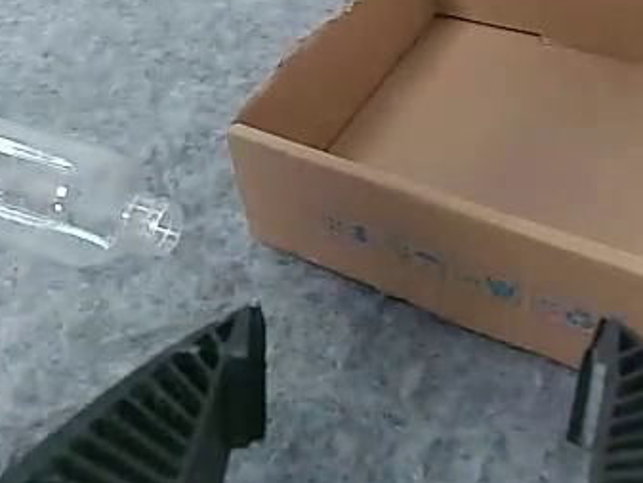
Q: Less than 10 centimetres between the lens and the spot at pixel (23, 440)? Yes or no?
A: no
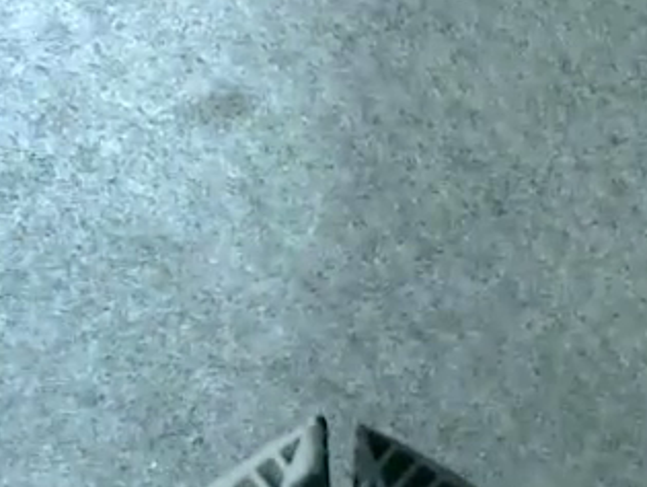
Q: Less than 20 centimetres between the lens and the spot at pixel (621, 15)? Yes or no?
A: no
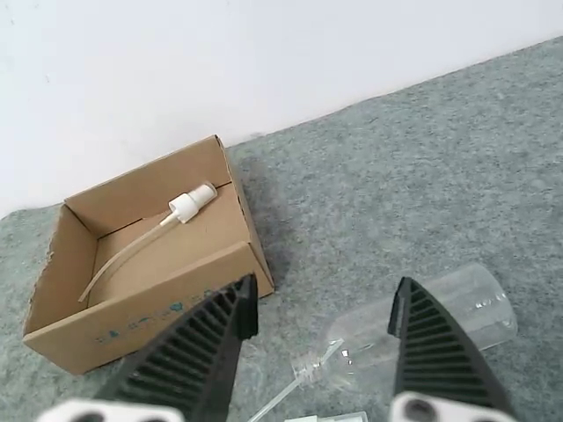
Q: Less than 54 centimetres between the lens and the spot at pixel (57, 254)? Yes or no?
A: yes
